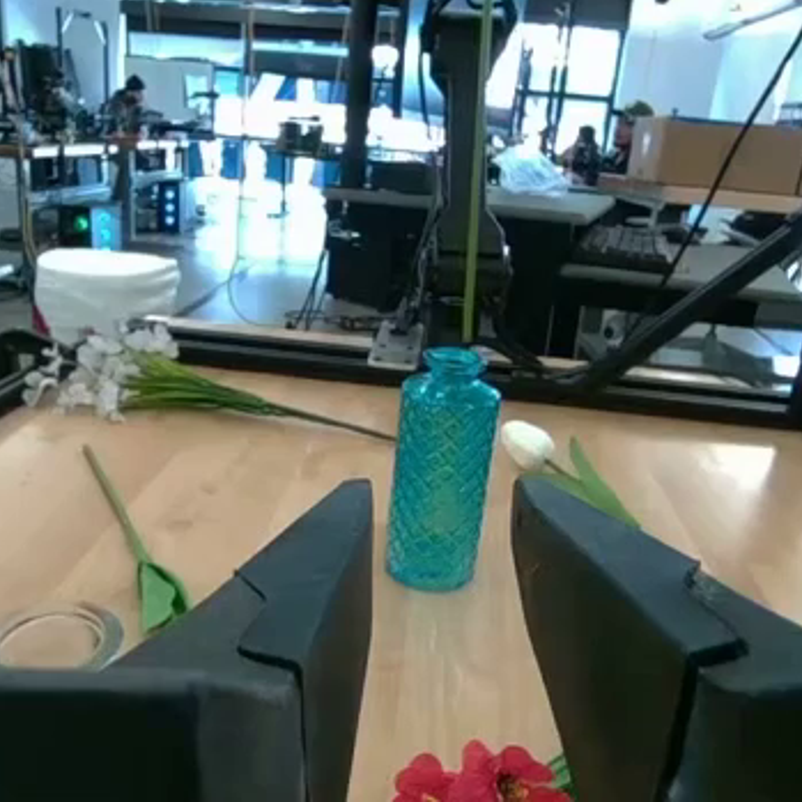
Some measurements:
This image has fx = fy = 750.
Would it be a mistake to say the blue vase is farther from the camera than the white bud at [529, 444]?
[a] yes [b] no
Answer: a
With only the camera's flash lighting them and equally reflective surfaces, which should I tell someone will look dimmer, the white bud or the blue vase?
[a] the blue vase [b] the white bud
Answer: b
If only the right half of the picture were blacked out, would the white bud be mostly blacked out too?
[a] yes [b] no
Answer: a
